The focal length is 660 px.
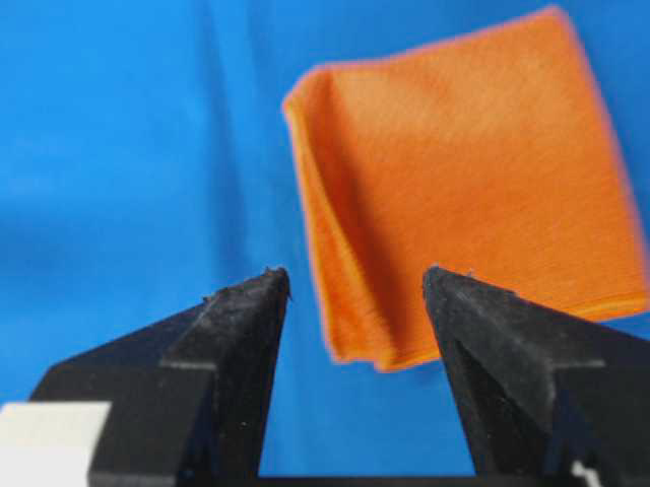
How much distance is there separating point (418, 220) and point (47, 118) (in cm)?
22.3

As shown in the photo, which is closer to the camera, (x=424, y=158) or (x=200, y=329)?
(x=200, y=329)

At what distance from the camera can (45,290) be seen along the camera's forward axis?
0.34 meters

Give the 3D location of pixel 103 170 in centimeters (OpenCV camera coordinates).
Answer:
(-11.8, -4.5, 35.8)

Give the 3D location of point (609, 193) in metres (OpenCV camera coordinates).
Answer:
(0.127, -0.026, 0.290)

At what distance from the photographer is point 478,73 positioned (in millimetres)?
317

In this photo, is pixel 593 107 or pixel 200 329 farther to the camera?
pixel 593 107

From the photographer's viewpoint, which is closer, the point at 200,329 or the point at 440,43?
the point at 200,329

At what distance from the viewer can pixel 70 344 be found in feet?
1.09

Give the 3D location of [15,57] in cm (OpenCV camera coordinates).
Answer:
(-18.3, -11.8, 39.6)

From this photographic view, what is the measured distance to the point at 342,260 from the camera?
30.5cm

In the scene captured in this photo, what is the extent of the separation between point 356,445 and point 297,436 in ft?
0.09

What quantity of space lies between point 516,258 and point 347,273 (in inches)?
2.96

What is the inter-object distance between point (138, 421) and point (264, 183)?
0.27m

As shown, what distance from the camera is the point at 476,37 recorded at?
1.066ft

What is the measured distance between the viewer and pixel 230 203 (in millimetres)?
336

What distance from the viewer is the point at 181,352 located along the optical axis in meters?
0.09

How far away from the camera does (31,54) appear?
1.291 feet

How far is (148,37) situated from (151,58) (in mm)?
15

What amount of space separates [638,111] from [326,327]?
0.17 m

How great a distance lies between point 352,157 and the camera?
31.9 centimetres
